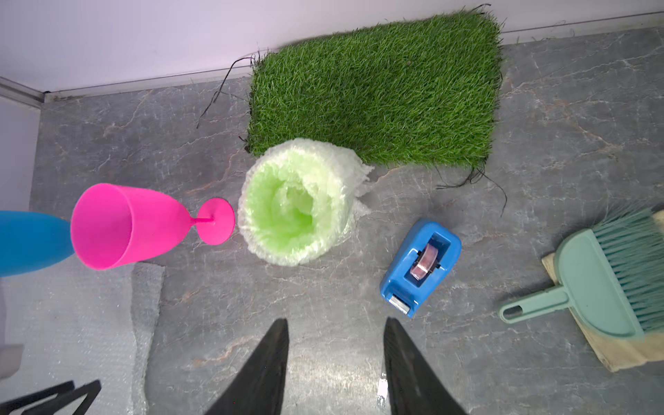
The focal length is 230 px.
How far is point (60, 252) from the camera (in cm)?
33.6
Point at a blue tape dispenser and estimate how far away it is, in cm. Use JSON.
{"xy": [430, 251], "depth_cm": 27.7}
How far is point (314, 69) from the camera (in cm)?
33.2
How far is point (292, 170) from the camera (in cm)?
20.9
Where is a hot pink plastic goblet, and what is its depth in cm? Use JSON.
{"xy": [148, 225], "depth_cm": 24.9}
